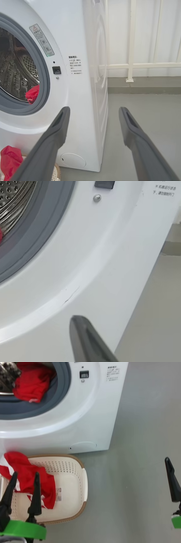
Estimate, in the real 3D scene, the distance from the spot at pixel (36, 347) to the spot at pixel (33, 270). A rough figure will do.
About 118 millimetres
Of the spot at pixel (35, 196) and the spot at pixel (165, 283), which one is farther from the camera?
The spot at pixel (165, 283)
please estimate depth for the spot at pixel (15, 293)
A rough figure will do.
About 346 millimetres
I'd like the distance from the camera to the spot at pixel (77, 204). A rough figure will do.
About 320 millimetres
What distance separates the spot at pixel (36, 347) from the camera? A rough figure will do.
About 386 millimetres
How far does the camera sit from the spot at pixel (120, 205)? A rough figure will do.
About 338 millimetres
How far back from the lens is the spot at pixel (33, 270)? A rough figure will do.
About 339 millimetres
